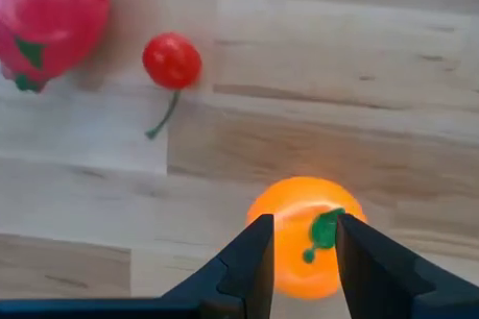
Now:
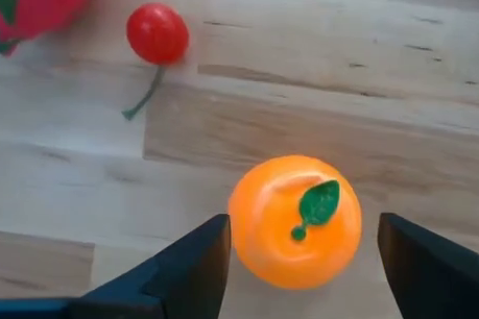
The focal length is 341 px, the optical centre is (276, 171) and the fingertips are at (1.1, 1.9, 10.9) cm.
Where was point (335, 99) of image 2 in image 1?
[345, 113]
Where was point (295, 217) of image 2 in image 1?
[305, 241]
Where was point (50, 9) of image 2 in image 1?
[72, 51]
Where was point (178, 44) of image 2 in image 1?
[192, 71]
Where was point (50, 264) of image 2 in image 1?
[94, 266]
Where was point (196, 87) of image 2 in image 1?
[212, 105]
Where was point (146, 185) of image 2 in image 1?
[172, 198]
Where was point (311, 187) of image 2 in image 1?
[318, 213]
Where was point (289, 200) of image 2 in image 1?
[299, 225]
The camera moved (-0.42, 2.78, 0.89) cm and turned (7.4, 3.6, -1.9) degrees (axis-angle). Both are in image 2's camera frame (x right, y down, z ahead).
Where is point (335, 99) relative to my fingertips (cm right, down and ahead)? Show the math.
Same point in image 1: (345, 113)
Lens distortion: small
With the camera's turn undone = (345, 113) rotated by (-7.4, -3.6, 1.9) degrees = (323, 160)
Shift in y = 160 - 99 = 61 px
Pixels from centre = 160 - 171 = -11 px
Depth = (focal length * move down - pixels from centre * move ahead) / shift = (341 * 2.78 - (-11) * 0.89) / 61 = (947.98 - (-9.79)) / 61 = 957.77 / 61 = 15.7 cm
Right of the camera = (x - centre x) * depth / focal length = (335 - 276) * 15.7 / 341 = 2.7 cm
Down from the camera = (y - centre y) * depth / focal length = (99 - 171) * 15.7 / 341 = -3.3 cm
Offset = (right, down, depth) - fingertips = (2.7, -3.3, 15.7) - (1.1, 1.9, 10.9) = (1.6, -5.2, 4.8) cm
Between the fingers? no
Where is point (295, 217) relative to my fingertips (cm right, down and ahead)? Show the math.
Same point in image 1: (305, 241)
Lens distortion: small
With the camera's turn undone = (305, 241) rotated by (-7.4, -3.6, 1.9) degrees = (281, 289)
Shift in y = 289 - 217 = 72 px
Pixels from centre = 289 - 171 = 118 px
Depth = (focal length * move down - pixels from centre * move ahead) / shift = (341 * 2.78 - 118 * 0.89) / 72 = (947.98 - 105.02) / 72 = 842.96 / 72 = 11.7 cm
Right of the camera = (x - centre x) * depth / focal length = (295 - 276) * 11.7 / 341 = 0.7 cm
Down from the camera = (y - centre y) * depth / focal length = (217 - 171) * 11.7 / 341 = 1.6 cm
Offset = (right, down, depth) - fingertips = (0.7, 1.6, 11.7) - (1.1, 1.9, 10.9) = (-0.4, -0.3, 0.8) cm
Between the fingers? maybe
